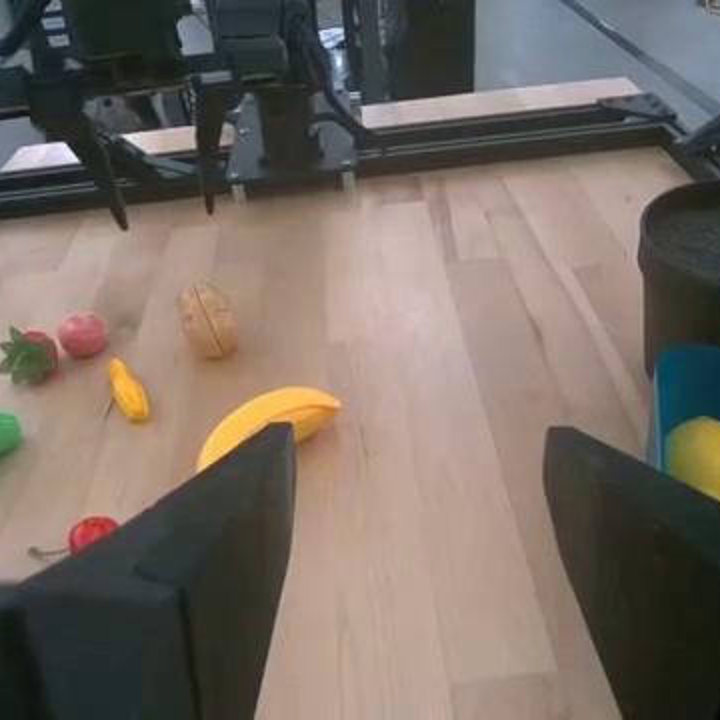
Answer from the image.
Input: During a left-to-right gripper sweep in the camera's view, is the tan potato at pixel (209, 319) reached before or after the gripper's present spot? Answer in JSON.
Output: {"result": "before"}
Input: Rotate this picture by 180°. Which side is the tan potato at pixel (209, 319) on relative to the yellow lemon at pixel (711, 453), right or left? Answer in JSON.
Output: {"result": "right"}
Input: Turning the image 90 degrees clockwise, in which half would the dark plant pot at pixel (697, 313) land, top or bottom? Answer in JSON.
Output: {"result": "bottom"}
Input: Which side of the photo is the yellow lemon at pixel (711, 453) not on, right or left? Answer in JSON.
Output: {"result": "left"}
